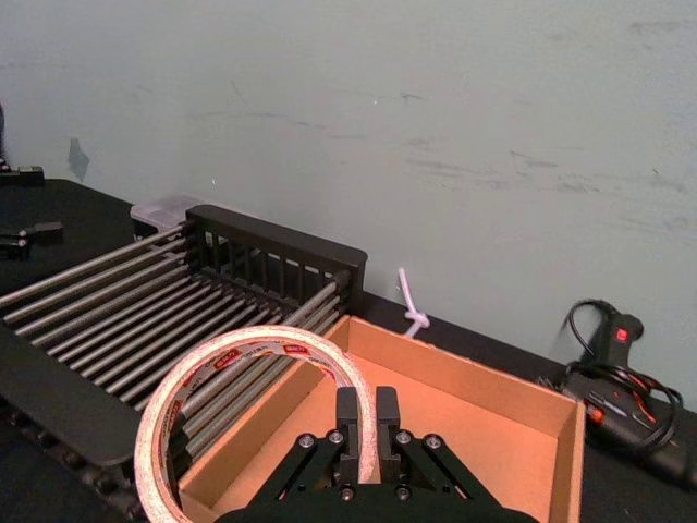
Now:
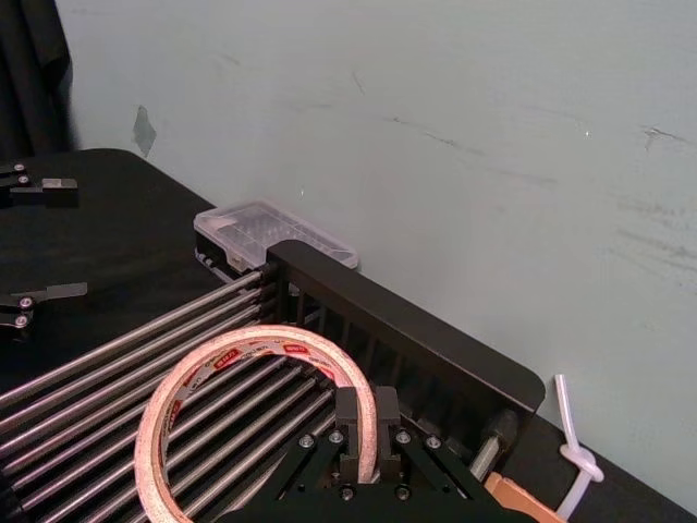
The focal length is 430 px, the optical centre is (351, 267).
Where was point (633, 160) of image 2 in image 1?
[401, 114]
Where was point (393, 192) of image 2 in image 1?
[275, 166]
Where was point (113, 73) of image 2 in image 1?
[44, 113]
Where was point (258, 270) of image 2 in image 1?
[181, 224]
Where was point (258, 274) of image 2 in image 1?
[181, 226]
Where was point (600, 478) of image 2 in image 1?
[427, 326]
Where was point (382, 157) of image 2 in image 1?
[264, 142]
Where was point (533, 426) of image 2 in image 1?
[389, 308]
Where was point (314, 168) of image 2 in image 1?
[219, 160]
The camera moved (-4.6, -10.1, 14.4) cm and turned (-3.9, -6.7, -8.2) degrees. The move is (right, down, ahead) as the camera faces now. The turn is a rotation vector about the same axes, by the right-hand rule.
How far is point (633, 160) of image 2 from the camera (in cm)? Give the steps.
Match in image 1: (401, 114)
Lens distortion: small
Without the rotation = (401, 114) rotated by (3.9, 6.7, 8.2) degrees = (480, 89)
Shift in x = 480 − 633 = -153 px
Pixels from centre = 480 − 351 = 129 px
Depth = (focal length × move right − pixels from centre × move ahead) / shift = (430 × (-4.6) − 129 × 14.4) / (-153) = (-1978 − 1857.6) / (-153) = -3835.6 / (-153) = 25.1 cm
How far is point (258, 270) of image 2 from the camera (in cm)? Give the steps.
Match in image 1: (181, 224)
Lens distortion: small
Without the rotation = (181, 224) rotated by (3.9, 6.7, 8.2) degrees = (245, 177)
Shift in y = 177 − 270 = -93 px
Pixels from centre = 177 − 267 = -90 px
Depth = (focal length × move down − pixels from centre × move ahead) / shift = (430 × (-10.1) − (-90) × 14.4) / (-93) = (-4343 − (-1296)) / (-93) = -3047 / (-93) = 32.8 cm
